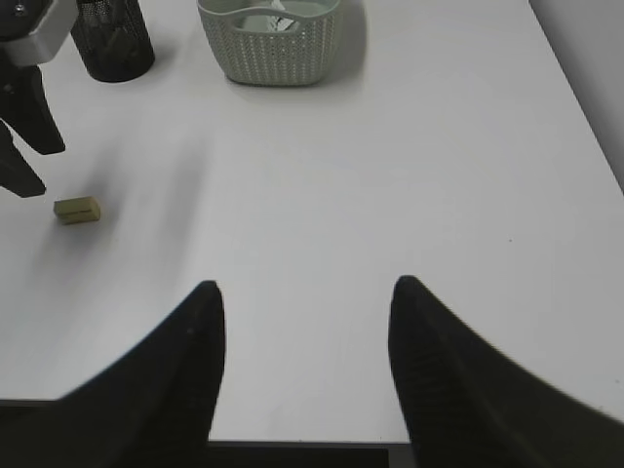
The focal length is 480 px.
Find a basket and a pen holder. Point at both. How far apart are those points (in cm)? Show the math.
Basket: pixel (268, 44), depth ≈ 47.5 cm
Pen holder: pixel (112, 40), depth ≈ 50.7 cm
Offset in the image plane ≈ 16.7 cm
Depth offset = 50.7 − 47.5 = 3.2 cm
Straight-line distance = √(offset in the image plane² + depth offset²) = √(16.7² + 3.2²) = 17.0 cm
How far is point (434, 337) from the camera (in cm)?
8.9
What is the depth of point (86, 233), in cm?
41.1
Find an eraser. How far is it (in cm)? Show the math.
Position in the image: (77, 209)
Edge pixels: (75, 198), (78, 222)
Size in the image = √((78 − 75)² + (222 − 198)²) = 24 px
True size ≈ 2.2 cm
Depth = focal length × true size / size in the image = 480 × 2.2 / 24 = 44.0 cm
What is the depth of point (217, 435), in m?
0.31
